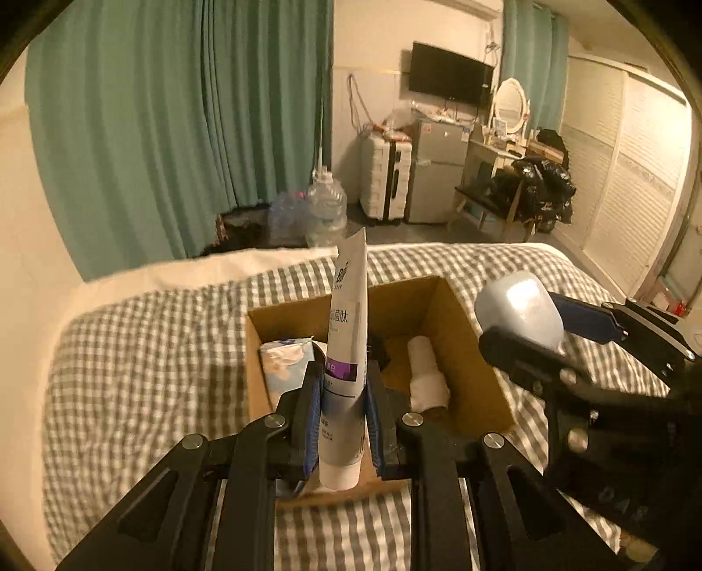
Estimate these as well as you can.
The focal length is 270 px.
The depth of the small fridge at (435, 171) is 1.662 metres.
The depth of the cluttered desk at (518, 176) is 1.057 metres.
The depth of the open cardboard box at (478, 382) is 0.237 metres.
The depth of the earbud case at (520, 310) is 0.097 metres.
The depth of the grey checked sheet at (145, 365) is 0.298 metres.
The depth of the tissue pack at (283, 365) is 0.258 metres.
